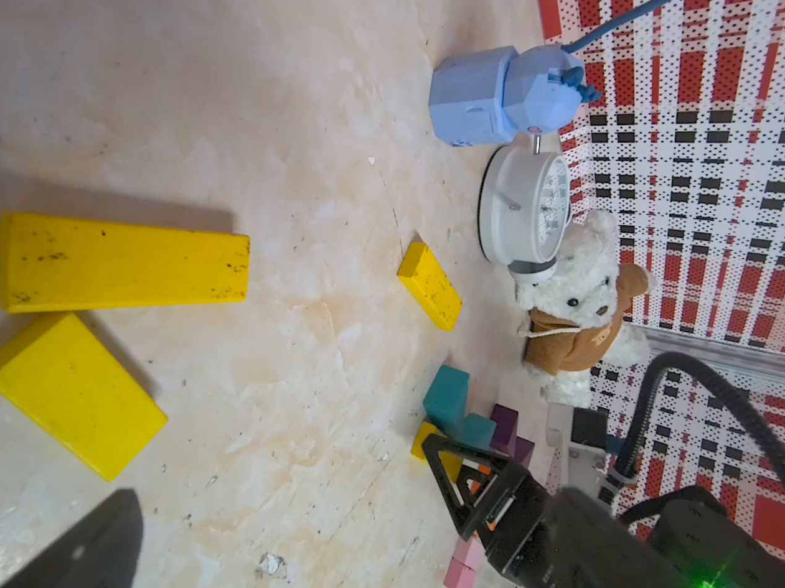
Q: How do I reposition the tool tip sideways and up or down so it's aimed at the yellow bar at 70,265? No need to be exact. Use a full sentence.
A: In the plane at right angles to the fingers, the tool must move to align with the yellow bar at 70,265 by 93 mm left and 27 mm up.
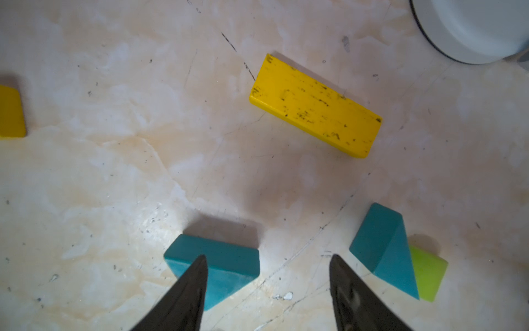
Q: How do I reposition the tool tip sideways and up or down so it's aimed at the teal block at 234,269? No need to be exact. Use a full sentence.
A: In the plane at right angles to the fingers, the tool must move to align with the teal block at 234,269 by 20 mm left and 22 mm down.
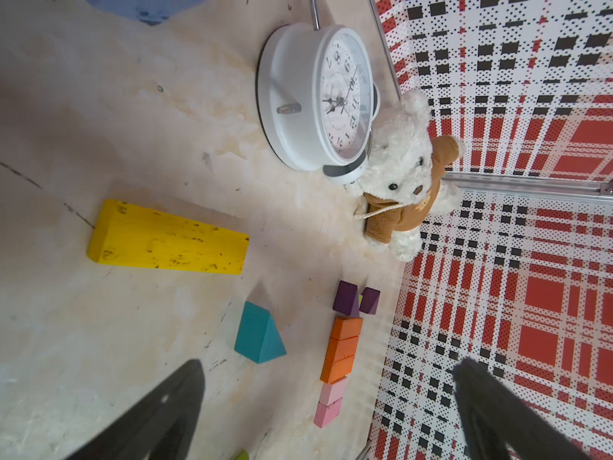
Q: How do I reposition the tool tip sideways and up or down so it's aimed at the alarm clock? No need to be exact. Use a full sentence.
A: In the plane at right angles to the fingers, the tool must move to align with the alarm clock by 9 mm left and 88 mm up.
